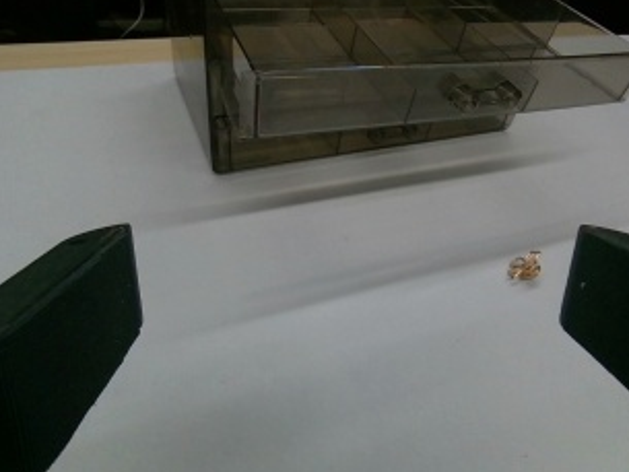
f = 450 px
Compare the depth of the spot at 617,157 and the spot at 273,102; which is closer to the camera?

The spot at 273,102

Compare the depth of the spot at 194,81 and the spot at 475,165; which is closer to the camera?

The spot at 194,81

How far is the spot at 353,31 from me, looking through this camera? Round it.

Approximately 25 cm

Camera-to-spot at 308,236 range? Round it.

Approximately 25 cm

Could you check if the spot at 318,289 is closer to the camera than 30 cm?

Yes

